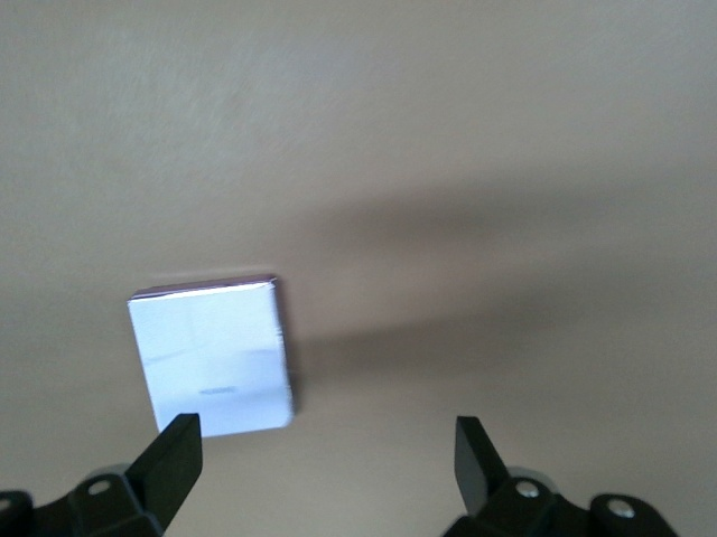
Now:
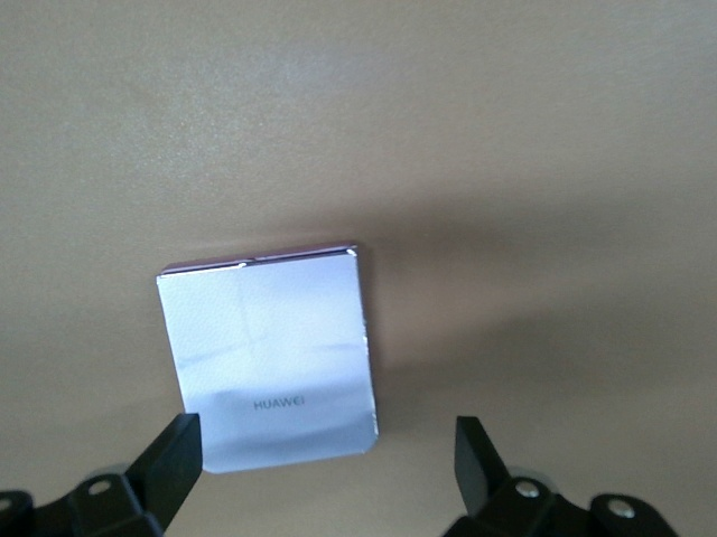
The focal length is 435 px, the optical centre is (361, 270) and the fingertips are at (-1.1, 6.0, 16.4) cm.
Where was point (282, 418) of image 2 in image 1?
[221, 402]
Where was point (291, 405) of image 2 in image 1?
[227, 392]
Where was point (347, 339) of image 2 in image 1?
[266, 346]
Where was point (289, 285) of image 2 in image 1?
[224, 308]
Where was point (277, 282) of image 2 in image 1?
[215, 306]
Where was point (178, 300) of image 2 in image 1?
[144, 317]
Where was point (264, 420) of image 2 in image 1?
[208, 402]
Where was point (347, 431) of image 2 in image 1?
[268, 411]
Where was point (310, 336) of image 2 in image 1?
[239, 343]
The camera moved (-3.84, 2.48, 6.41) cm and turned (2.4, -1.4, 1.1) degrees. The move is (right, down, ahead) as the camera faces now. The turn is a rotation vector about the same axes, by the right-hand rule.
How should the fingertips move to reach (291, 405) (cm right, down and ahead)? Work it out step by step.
Match in image 1: (227, 392)
Lens distortion: small
Without the rotation = (227, 392) rotated by (-2.4, 1.4, -1.1) degrees = (239, 413)
Shift in x = 239 - 291 = -52 px
Pixels from centre = 239 - 361 = -122 px
Depth = (focal length × move right - pixels from centre × move ahead) / shift = (435 × (-3.84) - (-122) × 6.41) / (-52) = (-1670.4 - (-782.02)) / (-52) = -888.38 / (-52) = 17.1 cm
Right of the camera = (x - centre x) × depth / focal length = (291 - 361) × 17.1 / 435 = -2.8 cm
Down from the camera = (y - centre y) × depth / focal length = (405 - 270) × 17.1 / 435 = 5.3 cm
From the fingertips = (right, down, depth) - fingertips = (-2.8, 5.3, 17.1) - (-1.1, 6.0, 16.4) = (-1.7, -0.7, 0.7) cm
Would closing now pinch that exact spot? maybe
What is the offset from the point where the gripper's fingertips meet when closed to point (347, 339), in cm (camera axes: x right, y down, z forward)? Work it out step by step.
Match in image 1: (266, 346)
Lens distortion: small
Without the rotation = (266, 346) rotated by (-2.4, 1.4, -1.1) degrees = (278, 366)
Shift in x = 278 - 347 = -69 px
Pixels from centre = 278 - 361 = -83 px
Depth = (focal length × move right - pixels from centre × move ahead) / shift = (435 × (-3.84) - (-83) × 6.41) / (-69) = (-1670.4 - (-532.03)) / (-69) = -1138.37 / (-69) = 16.5 cm
Right of the camera = (x - centre x) × depth / focal length = (347 - 361) × 16.5 / 435 = -0.5 cm
Down from the camera = (y - centre y) × depth / focal length = (339 - 270) × 16.5 / 435 = 2.6 cm
From the fingertips = (right, down, depth) - fingertips = (-0.5, 2.6, 16.5) - (-1.1, 6.0, 16.4) = (0.6, -3.4, 0.1) cm
Would closing now pinch that exact spot? no
